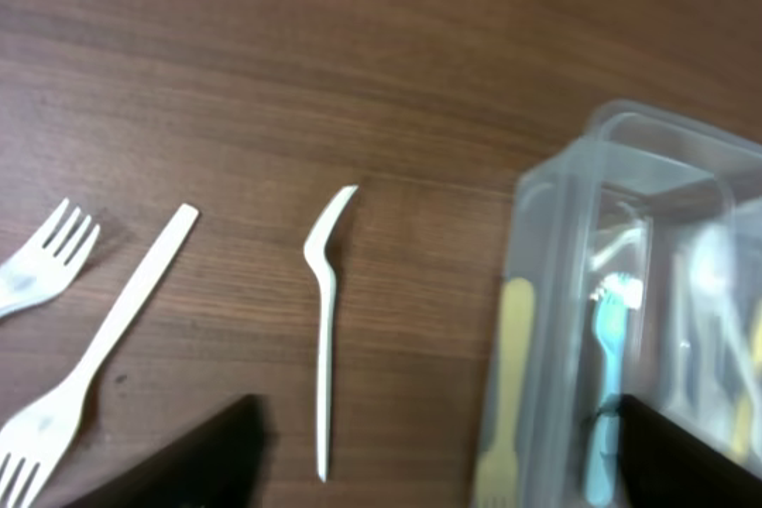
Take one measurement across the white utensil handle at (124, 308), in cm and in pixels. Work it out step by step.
Actual span ≈ 10.3 cm
Edges: (78, 381), (191, 206)
Span in the image = √((191 − 78)² + (381 − 206)²) = 208 px
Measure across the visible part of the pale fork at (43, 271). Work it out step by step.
Actual span ≈ 2.8 cm
Edges: (20, 249), (63, 290)
Span in the image = √((63 − 20)² + (290 − 249)²) = 59 px
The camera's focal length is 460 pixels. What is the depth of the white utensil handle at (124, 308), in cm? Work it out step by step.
Depth = focal length × actual span ÷ span in the image = 460 × 10.3 ÷ 208 = 22.8 cm
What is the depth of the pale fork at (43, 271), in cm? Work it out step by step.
Depth = focal length × actual span ÷ span in the image = 460 × 2.8 ÷ 59 = 21.8 cm
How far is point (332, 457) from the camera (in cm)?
26.5
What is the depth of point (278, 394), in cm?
25.8
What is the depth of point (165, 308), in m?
0.24
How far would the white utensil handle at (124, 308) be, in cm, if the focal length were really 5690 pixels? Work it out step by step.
Depth = focal length × actual span ÷ span in the image = 5690 × 10.3 ÷ 208 = 281.8 cm
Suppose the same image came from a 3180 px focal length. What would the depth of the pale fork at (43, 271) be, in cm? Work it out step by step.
Depth = focal length × actual span ÷ span in the image = 3180 × 2.8 ÷ 59 = 150.9 cm
